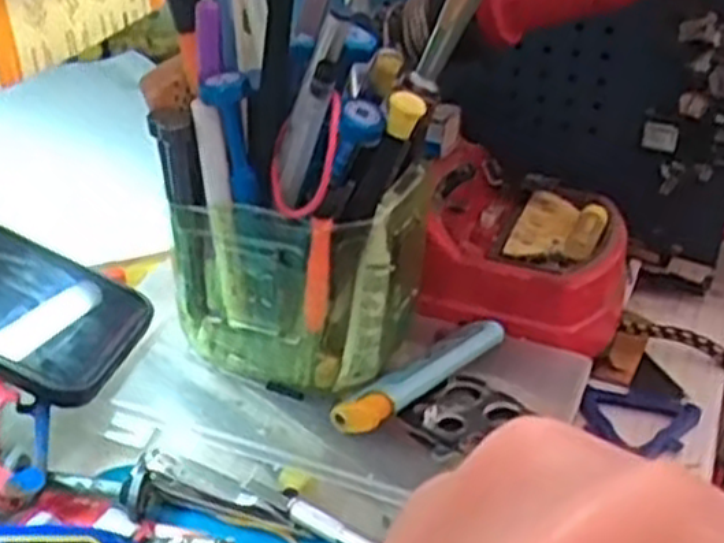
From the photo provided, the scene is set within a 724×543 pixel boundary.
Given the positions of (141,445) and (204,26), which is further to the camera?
(141,445)

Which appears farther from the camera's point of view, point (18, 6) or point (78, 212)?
point (78, 212)

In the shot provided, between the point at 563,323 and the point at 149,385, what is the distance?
17.8 cm

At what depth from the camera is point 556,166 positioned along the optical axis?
1.613 feet

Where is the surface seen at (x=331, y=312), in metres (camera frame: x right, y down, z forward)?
(-0.011, 0.015, 0.365)

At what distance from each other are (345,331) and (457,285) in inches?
2.73

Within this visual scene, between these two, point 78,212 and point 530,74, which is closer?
point 530,74

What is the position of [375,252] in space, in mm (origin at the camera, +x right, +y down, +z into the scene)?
(5, -7, 354)

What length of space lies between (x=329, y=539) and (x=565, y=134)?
0.788 feet

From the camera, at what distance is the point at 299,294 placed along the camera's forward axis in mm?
356

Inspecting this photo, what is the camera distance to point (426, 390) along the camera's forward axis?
14.73 inches

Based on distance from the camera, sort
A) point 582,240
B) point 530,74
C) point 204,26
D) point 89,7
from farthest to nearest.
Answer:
point 530,74 → point 582,240 → point 89,7 → point 204,26

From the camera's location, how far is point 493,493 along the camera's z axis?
119 millimetres

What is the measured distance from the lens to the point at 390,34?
15.95 inches

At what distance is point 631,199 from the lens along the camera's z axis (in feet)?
1.61

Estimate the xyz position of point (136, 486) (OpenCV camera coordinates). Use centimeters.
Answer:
(-8.0, 7.6, 34.9)

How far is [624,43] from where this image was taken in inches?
17.63

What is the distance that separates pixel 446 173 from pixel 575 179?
0.07m

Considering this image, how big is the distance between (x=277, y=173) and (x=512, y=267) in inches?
4.84

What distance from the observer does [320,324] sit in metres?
0.36

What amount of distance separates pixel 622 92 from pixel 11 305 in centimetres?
28.5

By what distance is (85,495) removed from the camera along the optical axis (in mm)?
353

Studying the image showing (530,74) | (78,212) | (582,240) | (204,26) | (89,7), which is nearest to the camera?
(204,26)
